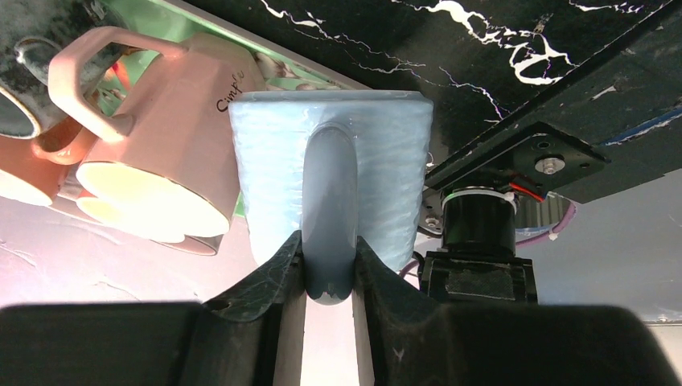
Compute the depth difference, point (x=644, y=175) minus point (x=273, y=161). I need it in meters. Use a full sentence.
Seen from the camera, point (x=644, y=175) lies further off than point (x=273, y=161) by about 0.108 m.

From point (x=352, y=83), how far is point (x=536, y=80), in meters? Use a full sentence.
The real-world distance between point (x=352, y=83) and point (x=536, y=80) is approximately 0.112 m.

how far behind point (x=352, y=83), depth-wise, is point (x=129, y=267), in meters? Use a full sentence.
Point (x=129, y=267) is farther from the camera than point (x=352, y=83) by 0.235 m.

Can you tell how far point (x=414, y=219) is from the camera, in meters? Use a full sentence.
Point (x=414, y=219) lies at roughly 0.175 m from the camera.

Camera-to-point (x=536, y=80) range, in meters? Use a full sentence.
The distance from the camera to point (x=536, y=80) is 0.206 m.

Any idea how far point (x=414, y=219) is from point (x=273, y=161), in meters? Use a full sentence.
Point (x=273, y=161) lies at a distance from point (x=414, y=219) of about 0.076 m.

